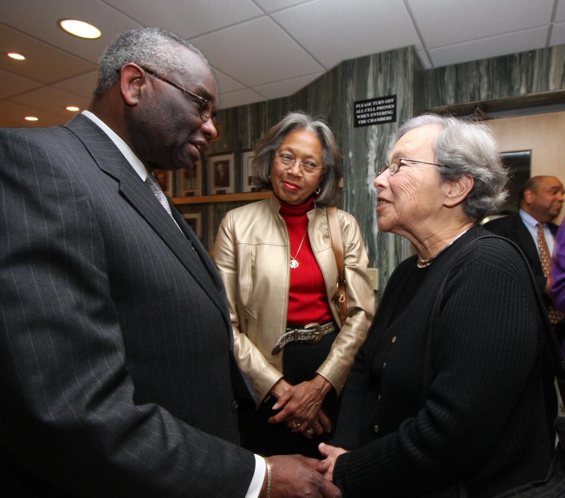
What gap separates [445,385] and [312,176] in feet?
3.93

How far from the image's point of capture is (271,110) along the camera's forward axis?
401 centimetres

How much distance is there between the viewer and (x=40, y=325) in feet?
1.97

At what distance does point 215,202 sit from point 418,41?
8.24ft

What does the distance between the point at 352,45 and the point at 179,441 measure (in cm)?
289

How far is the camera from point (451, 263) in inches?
39.9

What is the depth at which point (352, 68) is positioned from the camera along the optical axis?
3.07 m

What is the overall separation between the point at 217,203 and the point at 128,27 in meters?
1.97

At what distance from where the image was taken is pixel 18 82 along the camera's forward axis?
3.64m

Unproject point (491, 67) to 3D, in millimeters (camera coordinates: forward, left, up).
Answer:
(3150, -1686, 1467)

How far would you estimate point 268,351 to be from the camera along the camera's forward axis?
1665 millimetres

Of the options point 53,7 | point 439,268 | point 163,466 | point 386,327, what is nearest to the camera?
point 163,466

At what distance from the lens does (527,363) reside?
0.86 m

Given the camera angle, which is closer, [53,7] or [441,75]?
[53,7]

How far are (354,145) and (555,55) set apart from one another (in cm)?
164

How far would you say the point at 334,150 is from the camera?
76.5 inches

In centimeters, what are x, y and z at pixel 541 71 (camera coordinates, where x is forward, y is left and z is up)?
(301, -200, 137)

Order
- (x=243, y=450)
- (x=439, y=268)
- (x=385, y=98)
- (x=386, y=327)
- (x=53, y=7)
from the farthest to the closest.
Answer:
(x=385, y=98), (x=53, y=7), (x=386, y=327), (x=439, y=268), (x=243, y=450)

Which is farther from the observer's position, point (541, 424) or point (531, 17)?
point (531, 17)

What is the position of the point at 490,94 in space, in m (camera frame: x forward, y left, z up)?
(3.17, -1.69, 1.26)

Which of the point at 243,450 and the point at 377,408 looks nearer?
the point at 243,450

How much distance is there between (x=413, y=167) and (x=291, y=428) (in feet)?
3.87

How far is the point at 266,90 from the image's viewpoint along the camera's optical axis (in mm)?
3770
